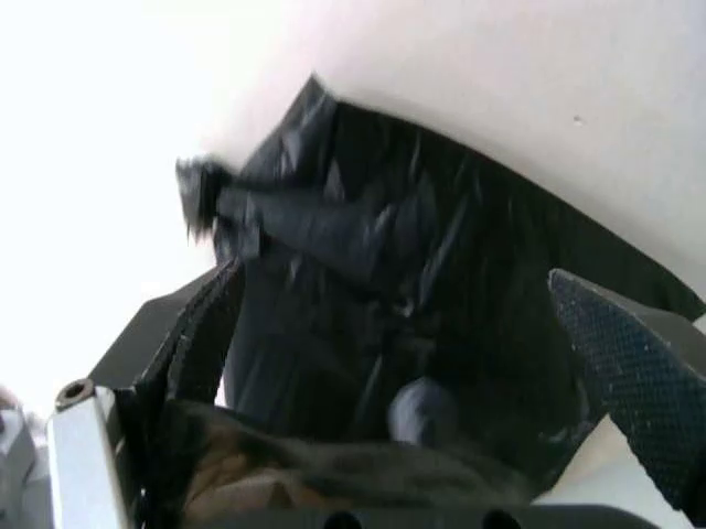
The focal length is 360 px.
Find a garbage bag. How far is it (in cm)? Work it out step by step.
Position in the image: (398, 252)
Endpoints: (177, 172), (594, 424)
Size in pixels = √((594 - 177)² + (424 - 172)²) = 487 px
True size ≈ 50.5 cm
Depth = focal length × true size / size in pixels = 360 × 50.5 / 487 = 37.3 cm
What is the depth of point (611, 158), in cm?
31.5
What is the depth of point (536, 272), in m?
0.322
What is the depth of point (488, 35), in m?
0.325
